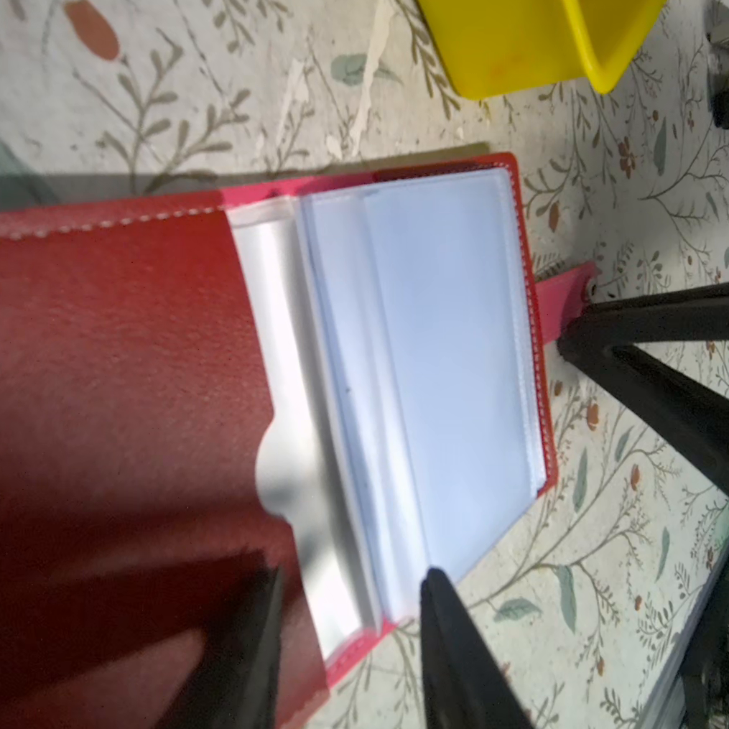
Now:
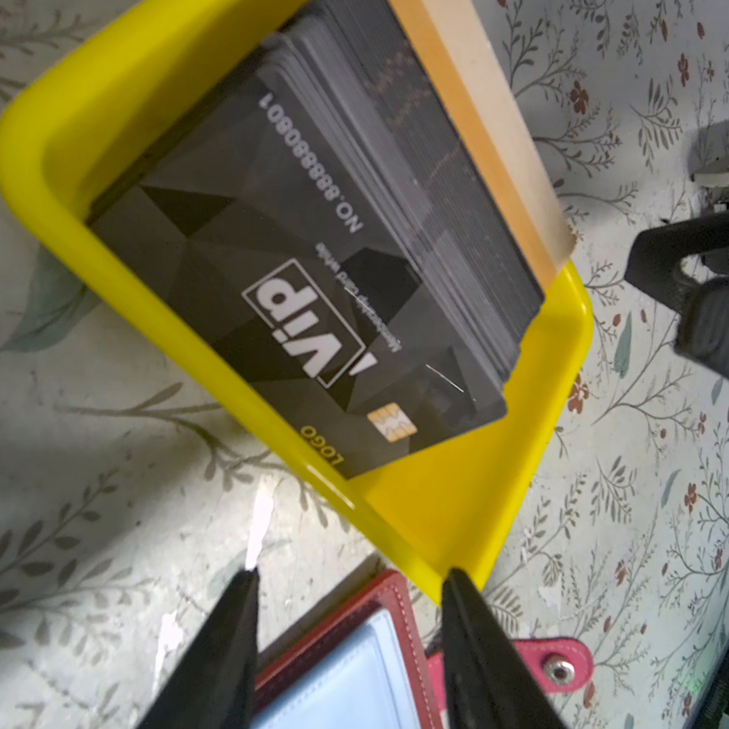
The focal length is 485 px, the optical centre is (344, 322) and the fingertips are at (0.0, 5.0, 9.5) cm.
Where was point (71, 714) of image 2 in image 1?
[206, 86]
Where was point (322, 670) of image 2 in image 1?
[440, 178]
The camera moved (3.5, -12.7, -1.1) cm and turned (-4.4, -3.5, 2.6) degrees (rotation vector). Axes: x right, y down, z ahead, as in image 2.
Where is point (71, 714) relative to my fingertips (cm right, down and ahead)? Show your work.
In image 1: (206, 86)
Lens distortion: small
With the camera's turn undone = (206, 86) rotated by (4.4, 3.5, -2.6) degrees = (221, 49)
Shift in y = 49 − 714 = -665 px
Pixels from centre = 49 − 322 = -273 px
Depth = (focal length × move down − pixels from centre × move ahead) / shift = (485 × (-12.7) − (-273) × (-1.1)) / (-665) = (-6159.5 − 300.3) / (-665) = -6459.8 / (-665) = 9.7 cm
Right of the camera ≈ -5.5 cm
Down from the camera ≈ 7.4 cm
Offset = (right, down, depth) − fingertips = (-5.5, 7.4, 9.7) − (0.0, 5.0, 9.5) = (-5.5, 2.4, 0.2) cm
Would the fingertips close on that exact spot? no
